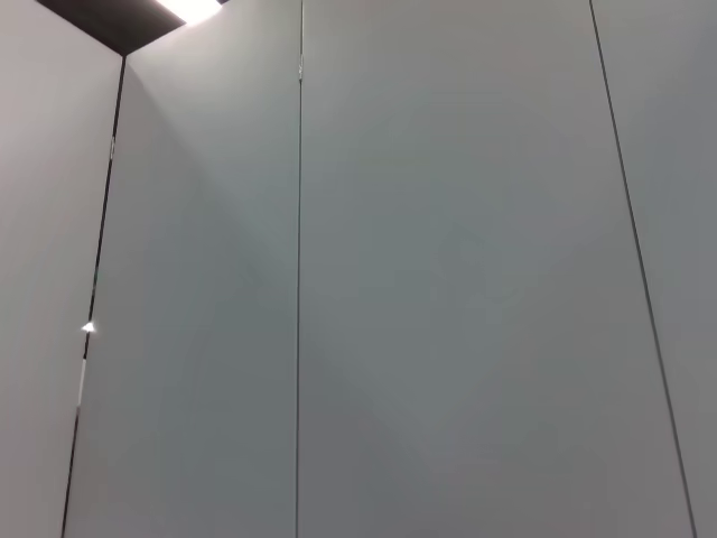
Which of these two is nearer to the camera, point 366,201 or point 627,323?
point 627,323

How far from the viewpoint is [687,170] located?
0.608 m

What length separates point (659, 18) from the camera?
0.664 metres

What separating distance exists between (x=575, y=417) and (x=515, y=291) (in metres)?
0.132

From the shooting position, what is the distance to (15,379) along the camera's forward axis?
0.936 metres

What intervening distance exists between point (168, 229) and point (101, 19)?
171.1 cm

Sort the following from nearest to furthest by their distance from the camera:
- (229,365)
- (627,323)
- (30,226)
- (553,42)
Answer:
(627,323)
(553,42)
(229,365)
(30,226)

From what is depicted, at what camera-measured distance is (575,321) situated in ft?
2.055

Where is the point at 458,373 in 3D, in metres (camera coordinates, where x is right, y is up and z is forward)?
(0.093, -0.103, 0.678)

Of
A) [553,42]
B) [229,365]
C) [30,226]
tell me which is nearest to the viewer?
[553,42]

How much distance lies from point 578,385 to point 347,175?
384mm

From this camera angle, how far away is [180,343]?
3.029 ft

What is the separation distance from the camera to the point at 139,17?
7.817ft

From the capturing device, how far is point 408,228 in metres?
0.765

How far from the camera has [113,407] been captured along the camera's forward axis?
0.961m

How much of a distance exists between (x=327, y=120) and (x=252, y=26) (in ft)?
0.859

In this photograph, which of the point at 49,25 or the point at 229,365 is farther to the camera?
the point at 49,25

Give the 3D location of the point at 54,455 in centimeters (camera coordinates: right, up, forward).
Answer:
(-43.6, -25.9, 95.8)

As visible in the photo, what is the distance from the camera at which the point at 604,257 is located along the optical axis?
628 mm

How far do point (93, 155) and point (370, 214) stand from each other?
562 mm

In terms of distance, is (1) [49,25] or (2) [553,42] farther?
(1) [49,25]

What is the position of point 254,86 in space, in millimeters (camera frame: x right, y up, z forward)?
(-162, 268, 994)

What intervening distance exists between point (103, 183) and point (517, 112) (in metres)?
0.712
